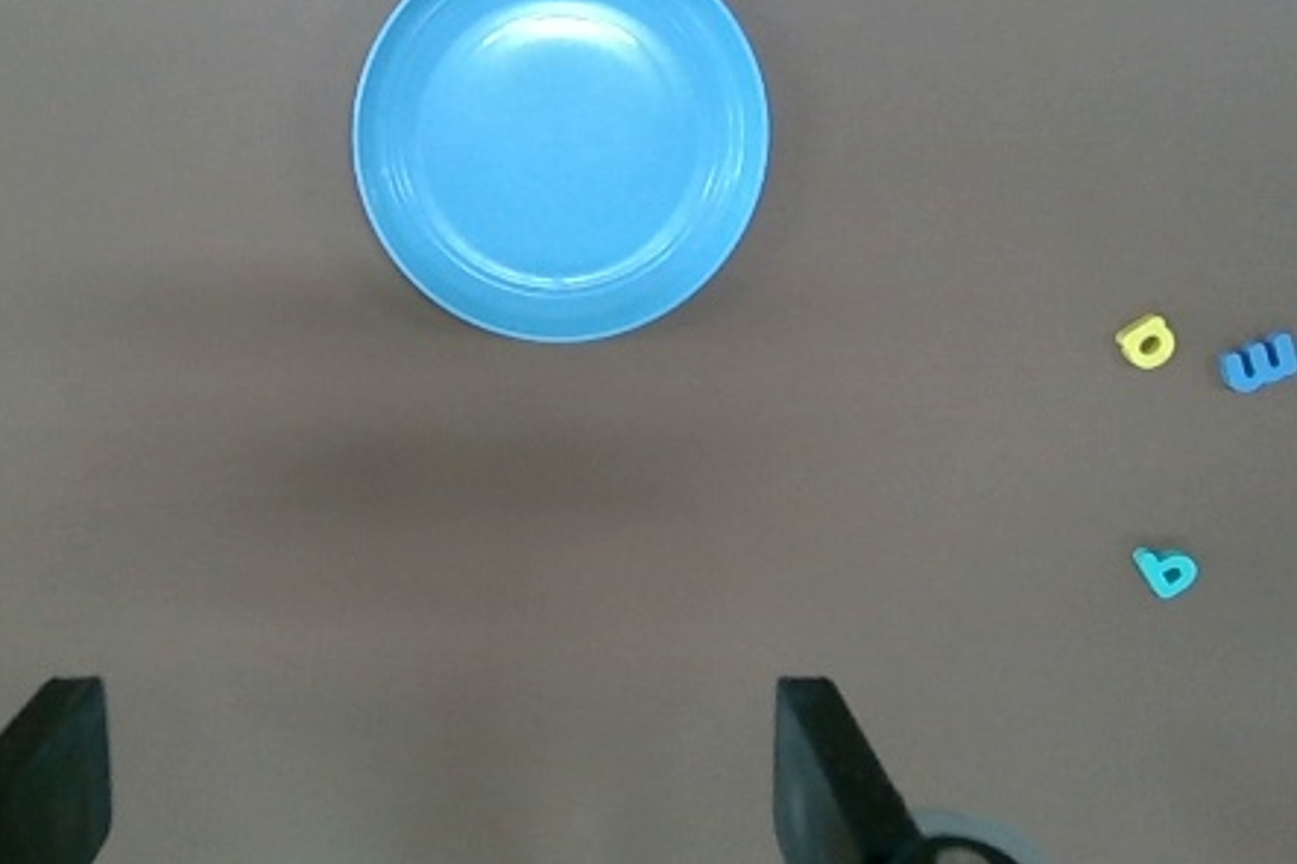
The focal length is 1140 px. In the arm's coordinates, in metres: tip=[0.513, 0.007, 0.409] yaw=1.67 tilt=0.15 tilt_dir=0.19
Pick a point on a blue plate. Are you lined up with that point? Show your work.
Blue plate: at (560, 133)
Going straight down, the gripper lands at: (482, 202)
Error right in the image ≈ 0.038 m
Error up in the image ≈ 0.032 m
Image right, in the arm's axes = (cos(yaw), sin(yaw)) = (cos(1.67), sin(1.67)) = (-0.099, 0.995)
Image up, in the arm's axes = (-sin(yaw), cos(yaw)) = (-0.995, -0.099)
Move = error right · image right + error up · image up = 0.038 · (-0.099, 0.995) + 0.032 · (-0.995, -0.099) = (-0.036, 0.035) m
Goal = tip + move = (0.513, 0.007) + (-0.036, 0.035) = (0.477, 0.042) m
Distance to move = √((-0.036)² + 0.035²) = 0.050 m
Lined up (within 0.02 m)? 0.050 ≥ 0.02, so no
